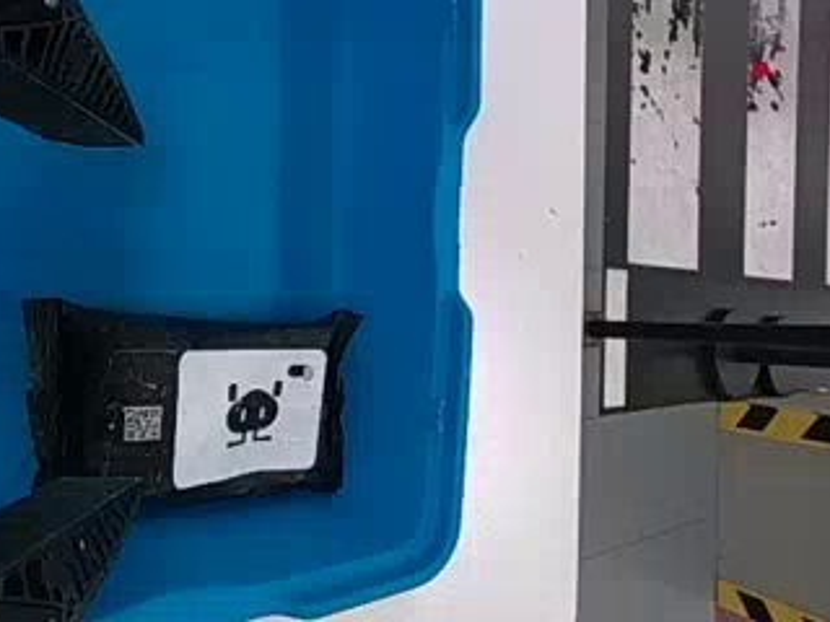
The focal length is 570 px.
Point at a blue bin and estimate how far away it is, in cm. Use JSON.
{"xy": [276, 216], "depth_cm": 28.0}
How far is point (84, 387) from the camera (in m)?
0.215
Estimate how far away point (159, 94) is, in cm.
25.1
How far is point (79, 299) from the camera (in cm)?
23.4
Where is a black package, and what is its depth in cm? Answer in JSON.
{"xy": [190, 405], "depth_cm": 23.1}
